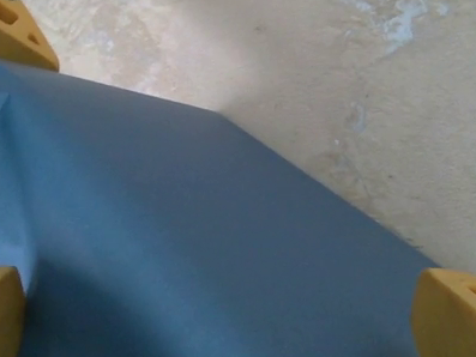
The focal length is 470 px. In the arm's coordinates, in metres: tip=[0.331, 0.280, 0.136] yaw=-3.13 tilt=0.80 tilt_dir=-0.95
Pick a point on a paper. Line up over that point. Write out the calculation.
Paper: at (185, 244)
Going straight down, the gripper lands at: (220, 290)
Error right in the picture ≈ -0.003 m
Error up in the picture ≈ 0.009 m
Picture right, in the arm's axes = (cos(yaw), sin(yaw)) = (cos(-3.13), sin(-3.13)) = (-1.000, -0.012)
Picture up, in the arm's axes = (-sin(yaw), cos(yaw)) = (0.012, -1.000)
Move = error right × picture right + error up × picture up = -0.003 × (-1.000, -0.012) + 0.009 × (0.012, -1.000) = (0.003, -0.009) m
Goal = tip + move = (0.331, 0.280) + (0.003, -0.009) = (0.334, 0.271) m
Distance to move = √(0.003² + (-0.009)²) = 0.009 m
Lined up before the move (within 0.02 m)? 0.009 < 0.02, so yes
